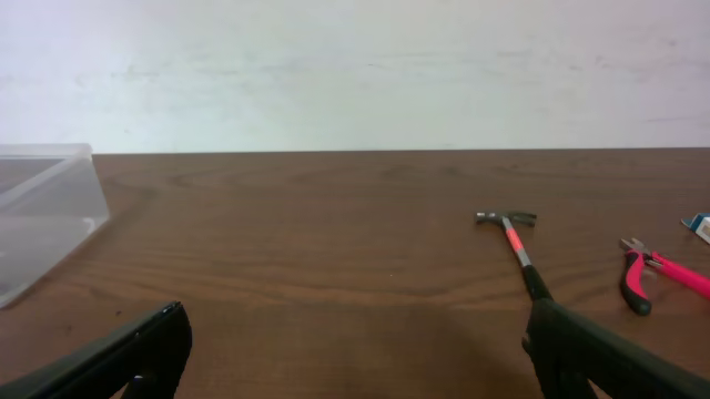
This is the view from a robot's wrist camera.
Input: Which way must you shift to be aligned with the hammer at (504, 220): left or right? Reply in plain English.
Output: In the photo, the hammer at (504, 220) is found to the right of the gripper.
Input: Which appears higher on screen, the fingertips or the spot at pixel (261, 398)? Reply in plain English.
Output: In the picture, the fingertips appear higher than the spot at pixel (261, 398).
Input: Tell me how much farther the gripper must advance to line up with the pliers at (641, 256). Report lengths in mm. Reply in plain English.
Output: The fingertips would draw level with the pliers at (641, 256) after a forward move of 225 millimetres.
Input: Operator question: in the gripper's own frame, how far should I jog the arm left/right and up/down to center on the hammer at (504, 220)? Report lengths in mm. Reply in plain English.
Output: In the end effector's frame, pointing the fingers straight at the hammer at (504, 220) calls for a shift of 173 millimetres to the right and 123 millimetres down.
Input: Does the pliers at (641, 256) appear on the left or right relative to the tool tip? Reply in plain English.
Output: Relative to the gripper, the pliers at (641, 256) is on the right.
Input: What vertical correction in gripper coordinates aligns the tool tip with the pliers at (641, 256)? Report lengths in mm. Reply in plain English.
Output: In gripper coordinates, the vertical correction needed to align with the pliers at (641, 256) is 126 millimetres down.
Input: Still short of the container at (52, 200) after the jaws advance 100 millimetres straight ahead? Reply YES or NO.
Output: YES
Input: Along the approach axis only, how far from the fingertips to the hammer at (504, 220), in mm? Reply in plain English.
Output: Ignoring sideways offset, the hammer at (504, 220) is ahead of the fingertips along the gripper's axis by 294 millimetres.
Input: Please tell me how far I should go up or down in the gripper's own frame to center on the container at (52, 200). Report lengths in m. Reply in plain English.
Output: The up/down offset of the container at (52, 200) from the tool axis, in the gripper's own frame, is 0.084 metres down.
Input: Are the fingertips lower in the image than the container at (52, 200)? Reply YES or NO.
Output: YES.
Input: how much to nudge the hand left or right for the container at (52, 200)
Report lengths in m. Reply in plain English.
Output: The side-to-side move that centers the gripper on the container at (52, 200) is 0.312 metres to the left.
